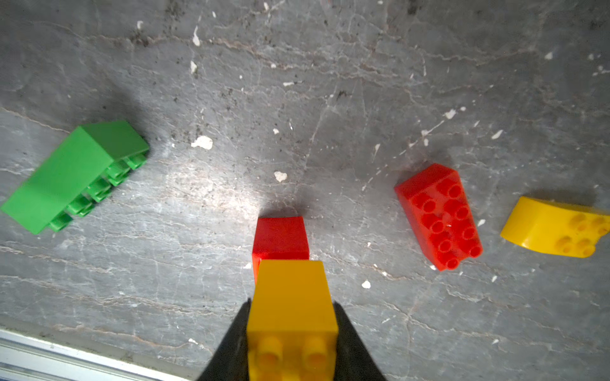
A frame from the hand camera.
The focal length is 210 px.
Q: how much further forward from the gripper tips to the wider red studded brick located at <430, 195>
A. 28 millimetres
B. 113 millimetres
C. 56 millimetres
D. 227 millimetres
A: C. 56 millimetres
Q: What is the depth gap between the gripper fingertips and the long green lego brick located at <90, 164>, along the approach direction only?
A. 89 millimetres
B. 34 millimetres
C. 55 millimetres
D. 21 millimetres
A: B. 34 millimetres
Q: If the end effector should aim straight at the long green lego brick located at <90, 164>, what in-plane move is needed?
A. right: 99 millimetres / up: 53 millimetres
B. right: 99 millimetres / down: 53 millimetres
C. left: 99 millimetres / down: 53 millimetres
D. left: 99 millimetres / up: 53 millimetres
A: D. left: 99 millimetres / up: 53 millimetres
